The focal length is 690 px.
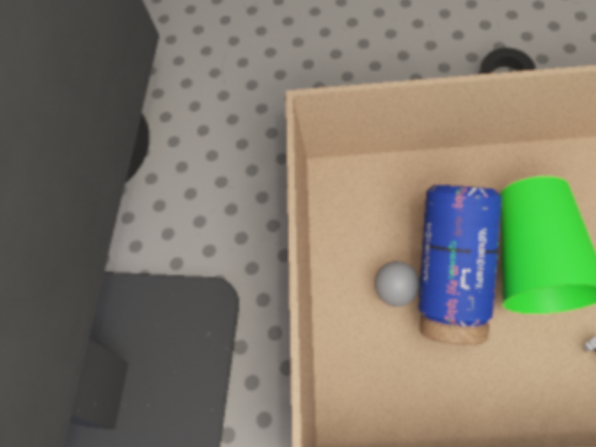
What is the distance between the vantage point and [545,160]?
25.88 inches

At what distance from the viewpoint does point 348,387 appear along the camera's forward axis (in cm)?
60.1

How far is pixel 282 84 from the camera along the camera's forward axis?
28.83 inches

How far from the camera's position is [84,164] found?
0.49m

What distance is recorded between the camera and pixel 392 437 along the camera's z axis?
582 mm

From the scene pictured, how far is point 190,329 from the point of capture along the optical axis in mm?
631

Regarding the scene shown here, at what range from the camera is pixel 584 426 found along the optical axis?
566mm

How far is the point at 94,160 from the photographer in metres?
0.51

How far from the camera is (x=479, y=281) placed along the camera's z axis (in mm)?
548
